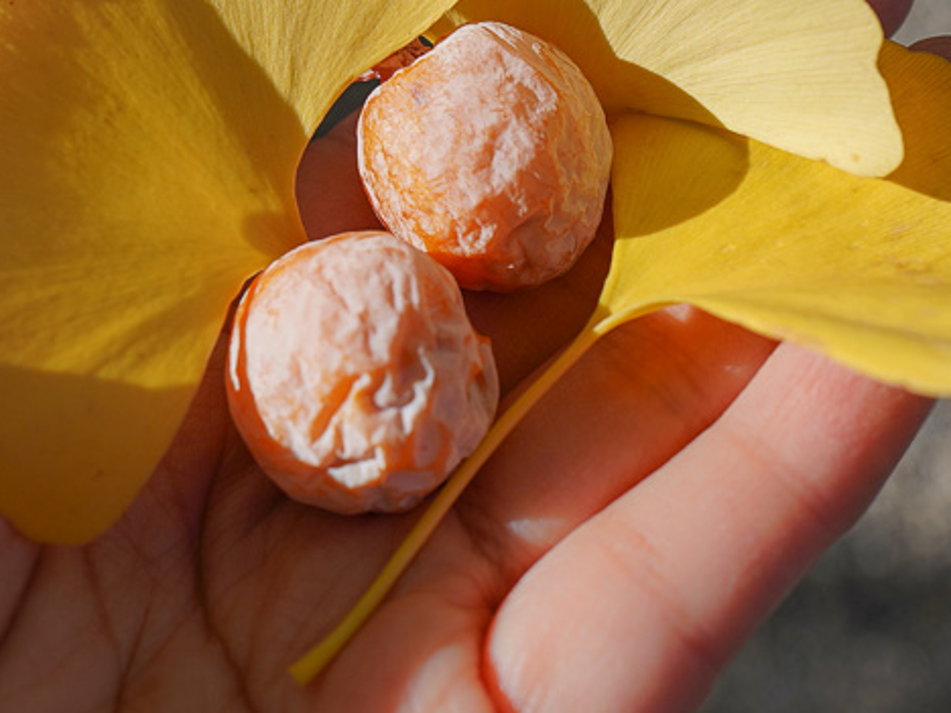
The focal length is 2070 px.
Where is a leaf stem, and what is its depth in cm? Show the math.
Position in the image: (441, 506)
Endpoints: (299, 681), (600, 311)
Apparent size = √((600 − 299)² + (681 − 311)²) = 477 px
Real size ≈ 4.3 cm
Depth = focal length × real size / apparent size = 2070 × 4.3 / 477 = 18.7 cm
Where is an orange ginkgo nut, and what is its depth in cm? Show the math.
Position in the image: (358, 374)
Endpoints: (315, 242), (403, 510)
Apparent size = √((403 − 315)² + (510 − 242)²) = 282 px
Real size ≈ 2.5 cm
Depth = focal length × real size / apparent size = 2070 × 2.5 / 282 = 18.4 cm
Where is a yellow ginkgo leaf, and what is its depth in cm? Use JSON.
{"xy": [832, 265], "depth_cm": 19.0}
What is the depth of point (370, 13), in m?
0.204
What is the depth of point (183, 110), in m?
0.199
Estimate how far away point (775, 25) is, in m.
0.197
